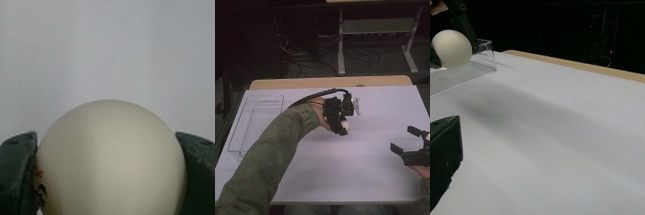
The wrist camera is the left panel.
If I'm looking through this camera, how far away is pixel (166, 46)? I need it in m.
Roughly 0.236 metres from the viewpoint.
Okay, how far behind pixel (90, 178) does pixel (105, 70) sit? I need it in m.
Looks like 0.163 metres.
distance from camera to the white ball at pixel (109, 176)? I need it in m.
0.071 metres from the camera.
what is the distance from camera to pixel (129, 91) minus the distance to pixel (129, 166)
I need it in m.
Around 0.162 metres deeper.
I need the actual distance from pixel (166, 46) to the white ball at pixel (109, 176), not the on-screen one. I need it in m.
It's about 0.177 metres.
